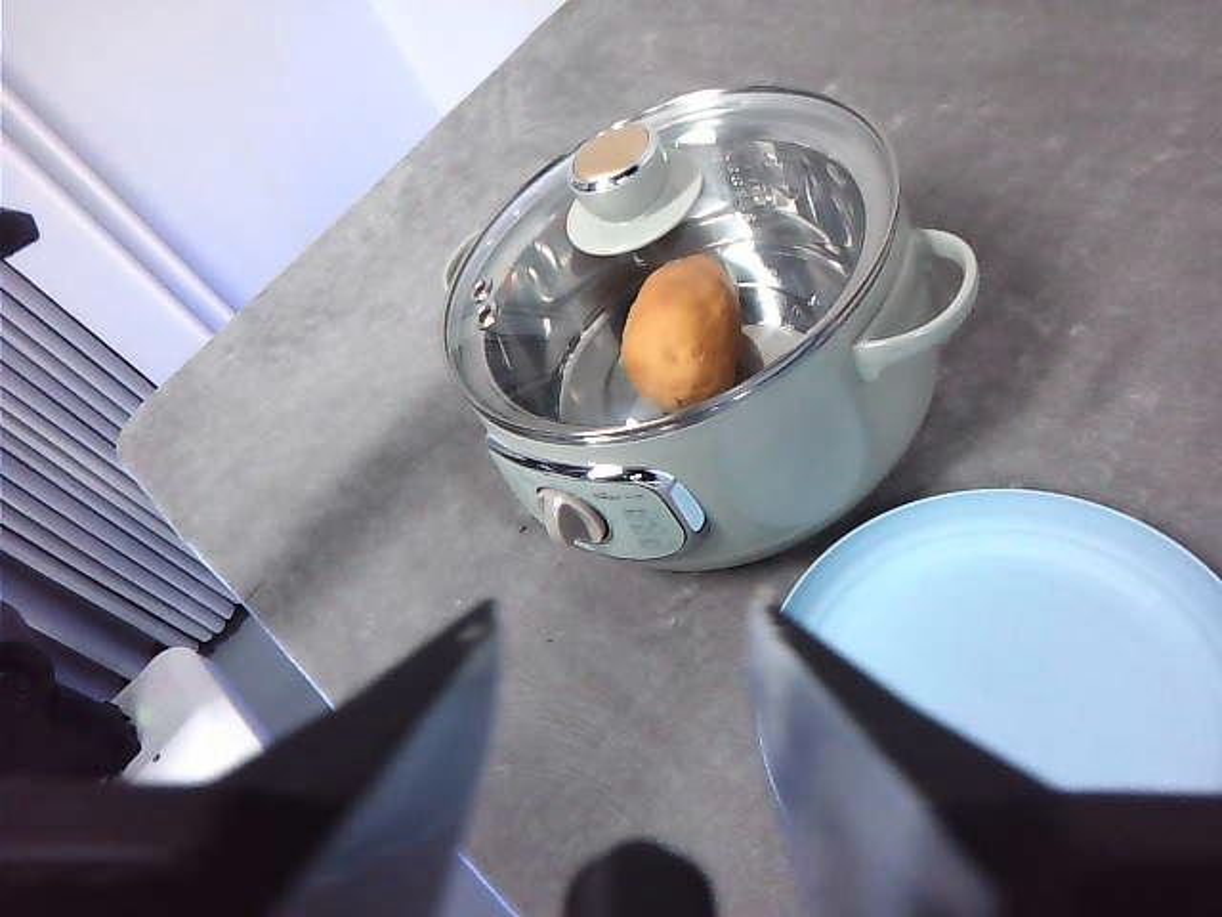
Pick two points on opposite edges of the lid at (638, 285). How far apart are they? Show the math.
Real span ≈ 23.1 cm
Endpoints: (467, 389), (881, 140)
Span in the image = √((881 - 467)² + (389 - 140)²) = 483 px
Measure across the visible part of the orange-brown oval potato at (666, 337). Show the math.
Real span ≈ 6.7 cm
Endpoints: (620, 353), (740, 313)
Span in the image = √((740 - 620)² + (353 - 313)²) = 126 px
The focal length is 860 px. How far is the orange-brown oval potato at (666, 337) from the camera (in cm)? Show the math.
Distance = focal length · real span / span in the image = 860 · 6.7 / 126 = 45.7 cm
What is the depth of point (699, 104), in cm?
47.1
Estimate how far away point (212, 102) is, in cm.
133.6
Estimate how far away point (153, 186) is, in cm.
135.8
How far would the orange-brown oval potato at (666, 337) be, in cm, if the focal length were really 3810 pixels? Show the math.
Distance = focal length · real span / span in the image = 3810 · 6.7 / 126 = 202.6 cm
